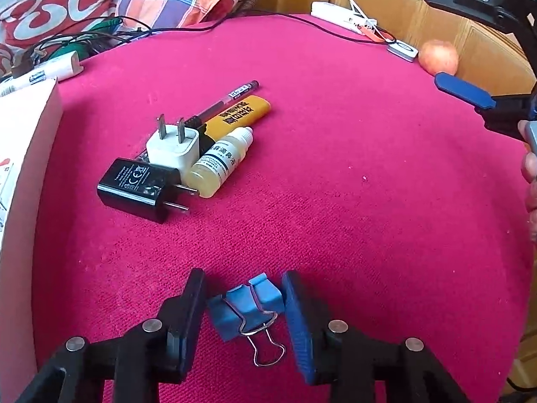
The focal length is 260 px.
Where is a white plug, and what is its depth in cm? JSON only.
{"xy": [174, 146], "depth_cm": 14.1}
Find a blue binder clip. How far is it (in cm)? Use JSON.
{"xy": [246, 309], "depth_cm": 11.0}
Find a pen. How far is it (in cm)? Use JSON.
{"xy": [229, 97], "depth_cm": 20.9}
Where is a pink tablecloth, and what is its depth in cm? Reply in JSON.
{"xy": [353, 214], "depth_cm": 15.5}
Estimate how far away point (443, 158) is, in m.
0.20
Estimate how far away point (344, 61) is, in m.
0.31
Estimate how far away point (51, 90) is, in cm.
16.1
